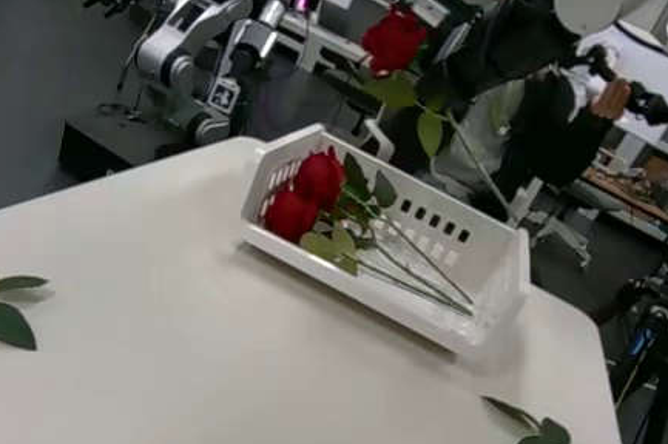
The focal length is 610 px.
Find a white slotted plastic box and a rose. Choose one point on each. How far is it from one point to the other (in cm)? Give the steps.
White slotted plastic box: pixel (463, 336), depth ≈ 71.5 cm
Rose: pixel (392, 39), depth ≈ 71.5 cm
Gap in the image plane ≈ 36.3 cm
Depth gap = 71.5 − 71.5 = 0.0 cm
Total distance = √(gap in the image plane² + depth gap²) = √(36.3² + 0.0²) = 36.3 cm
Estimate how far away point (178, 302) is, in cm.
61.2
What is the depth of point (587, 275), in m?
4.035
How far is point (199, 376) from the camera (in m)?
0.535
